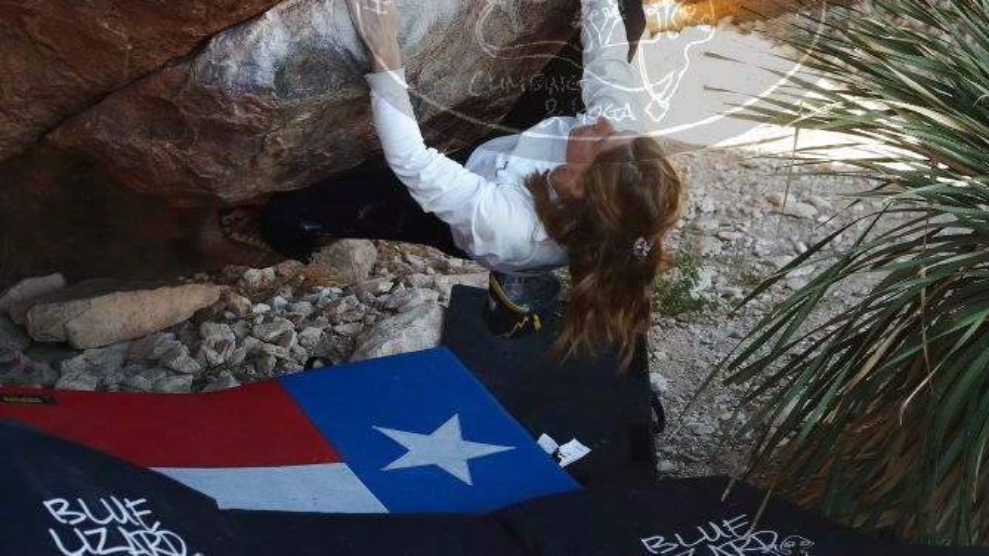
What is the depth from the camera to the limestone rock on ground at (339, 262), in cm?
383.6
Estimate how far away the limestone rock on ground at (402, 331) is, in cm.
335.0
